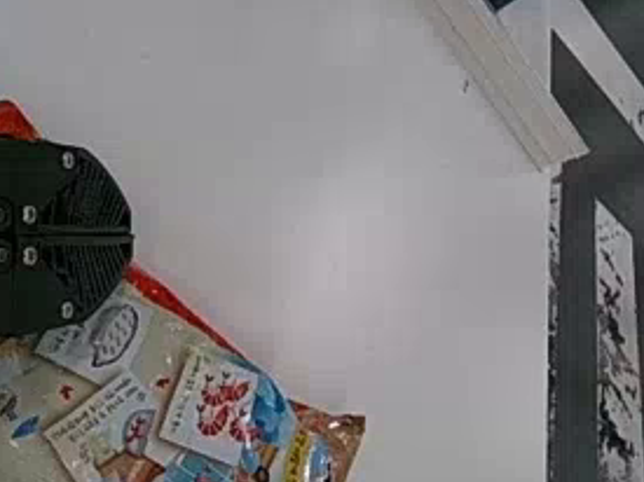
In terms of distance from the camera, does the surface at <303, 345> exceed the surface at <111, 120>?
Options: No | Yes
=> Yes
How far does the surface at <59, 1> lie from the point of view of this shot?
Options: 23 cm | 11 cm | 5 cm
=> 23 cm
Is it the surface at <570, 178> or the surface at <144, 209> that's closer to the camera?
Options: the surface at <570, 178> | the surface at <144, 209>
=> the surface at <144, 209>
